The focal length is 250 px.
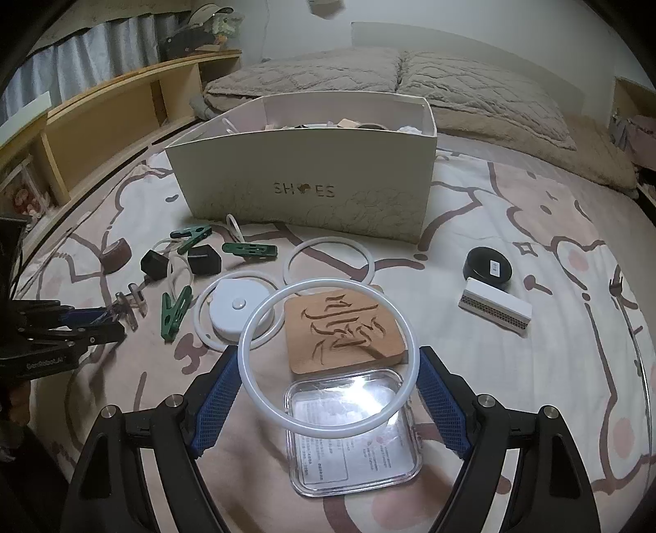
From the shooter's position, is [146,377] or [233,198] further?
[233,198]

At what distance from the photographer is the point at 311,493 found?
0.10 metres

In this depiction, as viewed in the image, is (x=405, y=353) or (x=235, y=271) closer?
(x=405, y=353)

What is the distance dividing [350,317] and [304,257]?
0.09 m

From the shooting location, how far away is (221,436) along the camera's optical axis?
0.409 feet

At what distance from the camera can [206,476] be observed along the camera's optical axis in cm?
10.5

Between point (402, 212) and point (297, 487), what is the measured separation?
23.0 centimetres

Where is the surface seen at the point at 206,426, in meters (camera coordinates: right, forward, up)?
(-0.041, 0.066, -0.048)

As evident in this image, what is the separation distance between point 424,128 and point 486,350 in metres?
0.34

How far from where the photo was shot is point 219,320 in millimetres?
172

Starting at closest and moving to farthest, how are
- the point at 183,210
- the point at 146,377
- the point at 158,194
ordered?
the point at 146,377 < the point at 183,210 < the point at 158,194

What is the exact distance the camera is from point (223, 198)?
0.882ft

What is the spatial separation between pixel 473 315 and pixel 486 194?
23.1cm

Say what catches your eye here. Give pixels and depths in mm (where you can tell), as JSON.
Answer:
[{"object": "white block", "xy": [496, 312], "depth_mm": 170}, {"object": "carved wooden coaster", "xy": [345, 328], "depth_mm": 164}, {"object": "white box marked SHOES", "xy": [304, 193], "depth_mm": 237}, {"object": "large white ring", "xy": [326, 283]}, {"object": "clear plastic case", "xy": [355, 462]}, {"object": "black tin", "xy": [488, 267], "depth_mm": 198}]

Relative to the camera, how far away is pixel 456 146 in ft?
1.71

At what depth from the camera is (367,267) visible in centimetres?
22.4

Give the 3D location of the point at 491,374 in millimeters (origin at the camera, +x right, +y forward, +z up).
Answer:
(115, 145, -66)

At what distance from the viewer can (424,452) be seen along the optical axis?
4.55 inches
